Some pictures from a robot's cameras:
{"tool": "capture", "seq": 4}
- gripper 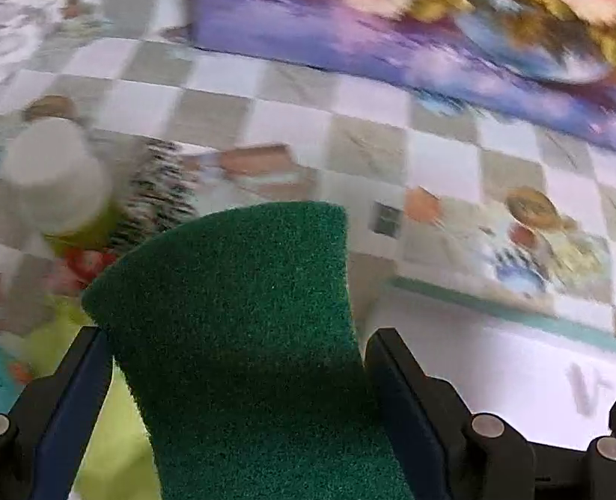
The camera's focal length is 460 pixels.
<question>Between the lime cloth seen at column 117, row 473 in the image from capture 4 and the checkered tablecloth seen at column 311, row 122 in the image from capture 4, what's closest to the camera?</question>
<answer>The lime cloth.</answer>
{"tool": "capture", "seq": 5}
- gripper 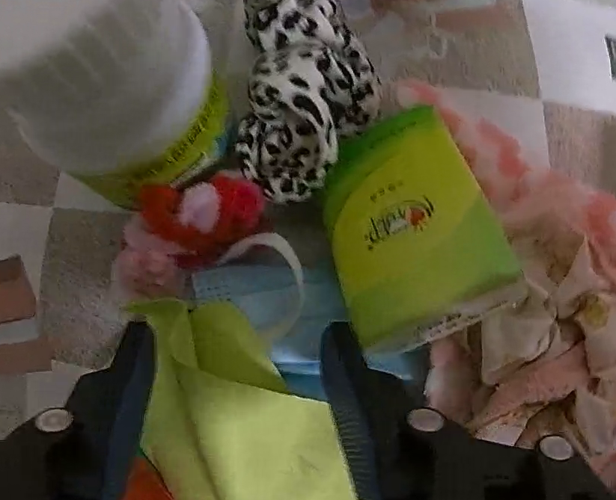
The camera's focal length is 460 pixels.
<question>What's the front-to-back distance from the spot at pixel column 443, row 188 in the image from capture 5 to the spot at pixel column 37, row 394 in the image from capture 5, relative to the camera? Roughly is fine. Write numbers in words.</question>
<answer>Three centimetres.</answer>
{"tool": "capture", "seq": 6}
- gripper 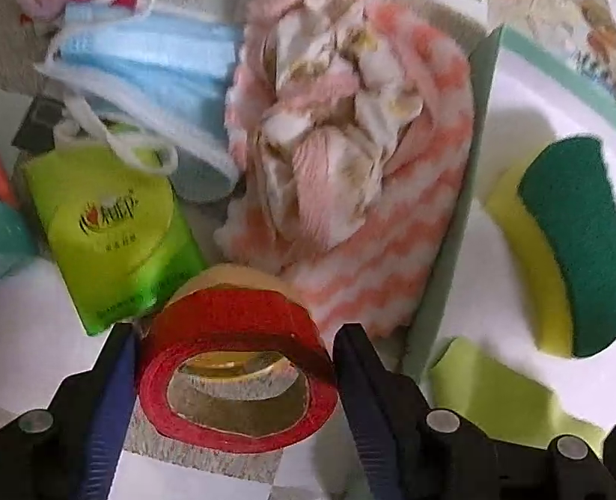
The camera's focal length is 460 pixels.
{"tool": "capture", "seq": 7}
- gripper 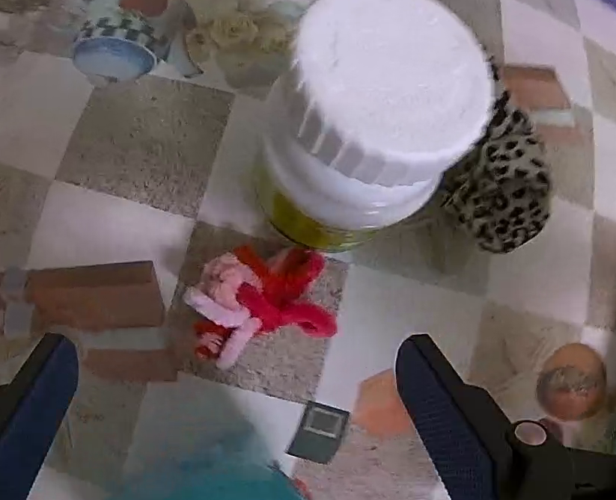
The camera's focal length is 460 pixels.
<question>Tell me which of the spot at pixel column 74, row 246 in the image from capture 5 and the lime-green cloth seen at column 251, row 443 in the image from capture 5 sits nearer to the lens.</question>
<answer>The lime-green cloth seen at column 251, row 443 in the image from capture 5.</answer>
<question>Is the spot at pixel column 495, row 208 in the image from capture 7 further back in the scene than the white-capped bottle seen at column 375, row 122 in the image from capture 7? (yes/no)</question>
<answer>Yes.</answer>
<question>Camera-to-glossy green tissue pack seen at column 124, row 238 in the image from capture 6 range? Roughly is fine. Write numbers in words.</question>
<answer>Fourteen centimetres.</answer>
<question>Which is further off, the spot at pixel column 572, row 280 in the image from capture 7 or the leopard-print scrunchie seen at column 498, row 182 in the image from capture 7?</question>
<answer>The spot at pixel column 572, row 280 in the image from capture 7.</answer>
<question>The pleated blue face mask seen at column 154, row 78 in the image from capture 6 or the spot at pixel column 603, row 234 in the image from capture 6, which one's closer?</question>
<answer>The pleated blue face mask seen at column 154, row 78 in the image from capture 6.</answer>
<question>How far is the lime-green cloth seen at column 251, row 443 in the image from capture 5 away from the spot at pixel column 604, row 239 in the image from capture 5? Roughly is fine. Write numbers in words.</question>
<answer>Twelve centimetres.</answer>
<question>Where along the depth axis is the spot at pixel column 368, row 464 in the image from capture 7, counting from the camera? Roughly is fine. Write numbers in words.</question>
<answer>Eighteen centimetres.</answer>
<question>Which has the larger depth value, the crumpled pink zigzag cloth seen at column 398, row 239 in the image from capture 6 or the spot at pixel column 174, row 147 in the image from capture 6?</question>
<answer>The crumpled pink zigzag cloth seen at column 398, row 239 in the image from capture 6.</answer>
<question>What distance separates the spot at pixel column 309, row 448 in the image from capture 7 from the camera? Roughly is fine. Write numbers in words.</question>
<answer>Eighteen centimetres.</answer>
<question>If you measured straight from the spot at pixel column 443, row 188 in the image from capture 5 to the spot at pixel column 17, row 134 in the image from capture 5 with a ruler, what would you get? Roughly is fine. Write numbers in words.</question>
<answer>Eighteen centimetres.</answer>
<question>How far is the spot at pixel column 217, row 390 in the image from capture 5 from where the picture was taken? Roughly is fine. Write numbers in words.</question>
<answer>Ten centimetres.</answer>
